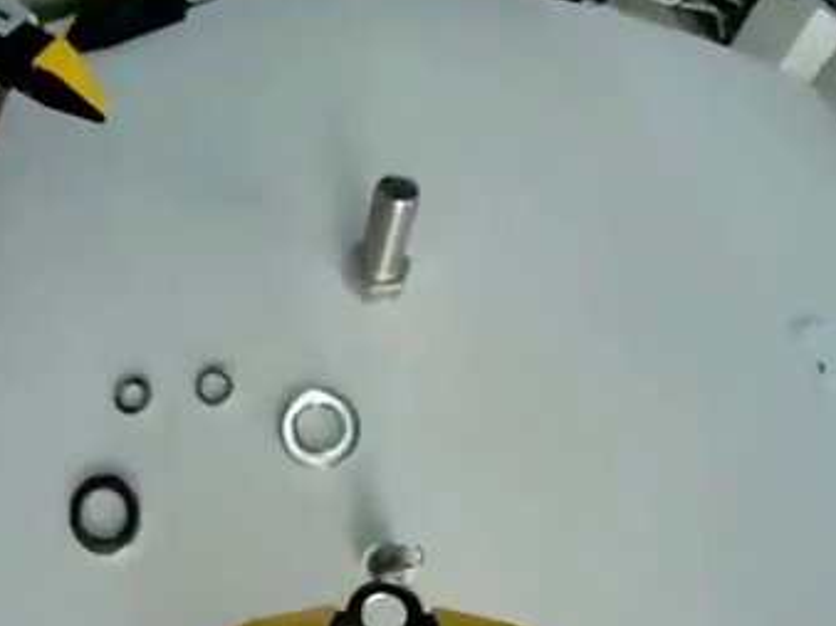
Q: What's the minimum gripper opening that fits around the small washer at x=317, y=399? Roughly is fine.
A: 34 mm
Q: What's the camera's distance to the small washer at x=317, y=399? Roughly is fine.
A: 235 mm
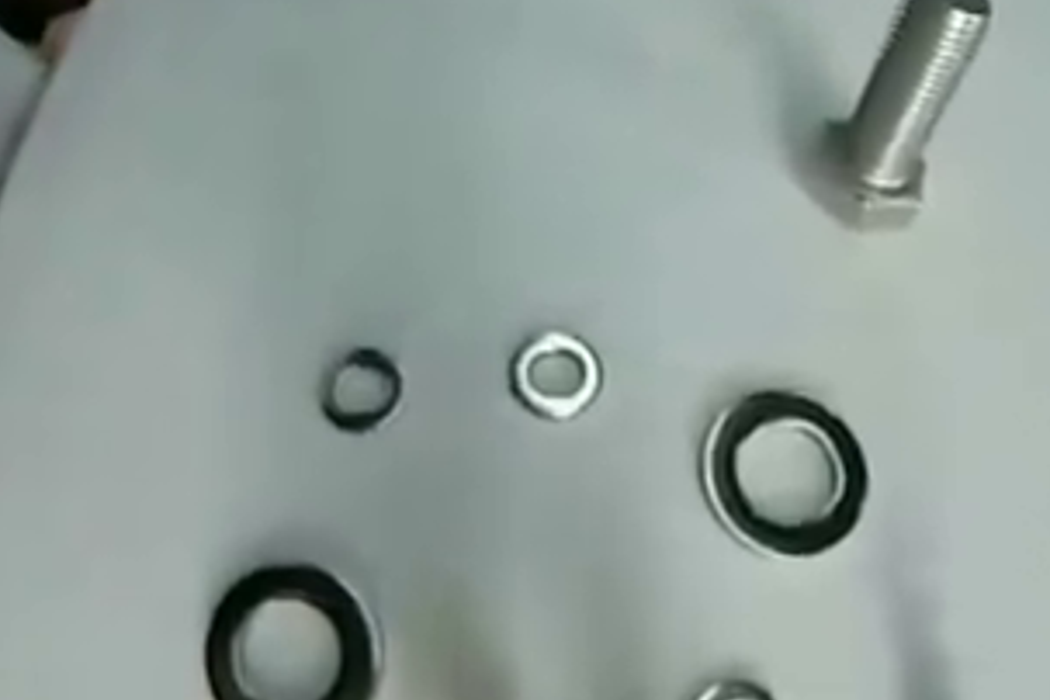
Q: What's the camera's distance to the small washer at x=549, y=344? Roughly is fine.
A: 153 mm
